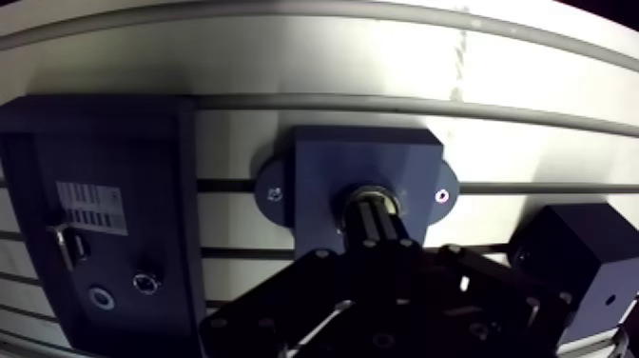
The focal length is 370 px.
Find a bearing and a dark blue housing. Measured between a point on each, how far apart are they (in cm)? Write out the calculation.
Bearing: at (373, 193), depth ≈ 17.9 cm
Dark blue housing: at (323, 162), depth ≈ 17.7 cm
Offset across the image ≈ 2.9 cm
Depth offset = 17.9 − 17.7 = 0.2 cm
Straight-line distance = √(offset across the image² + depth offset²) = √(2.9² + 0.2²) = 2.9 cm
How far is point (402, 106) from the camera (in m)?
0.193
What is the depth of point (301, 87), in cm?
18.3
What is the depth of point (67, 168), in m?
0.193
